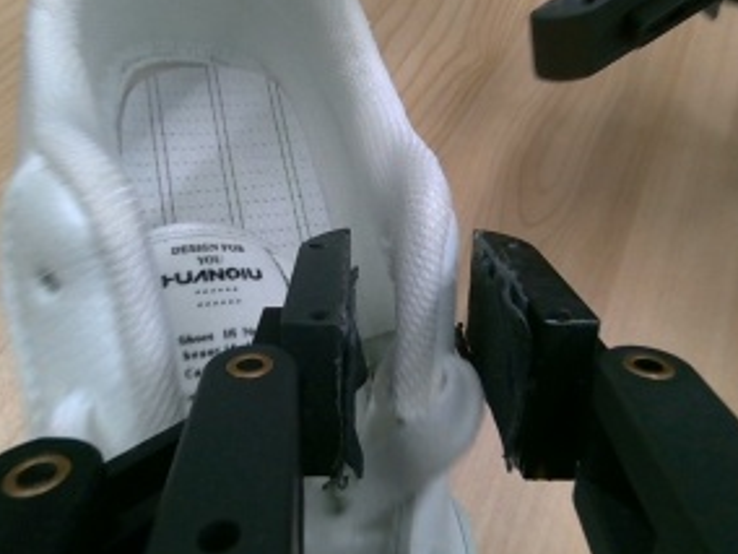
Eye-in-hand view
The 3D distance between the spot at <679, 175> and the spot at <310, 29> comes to 8.9in.
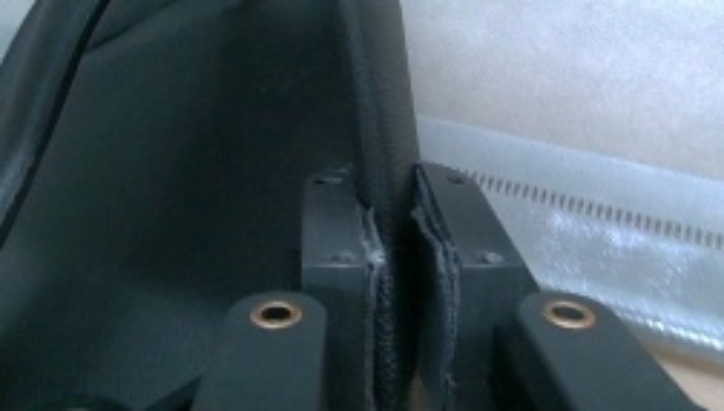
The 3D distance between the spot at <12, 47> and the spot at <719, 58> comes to 8.4in.
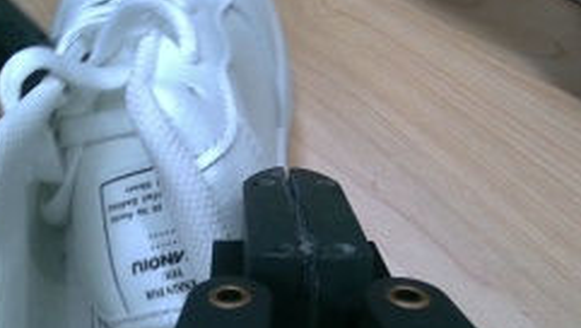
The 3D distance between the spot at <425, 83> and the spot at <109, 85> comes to 5.2in.
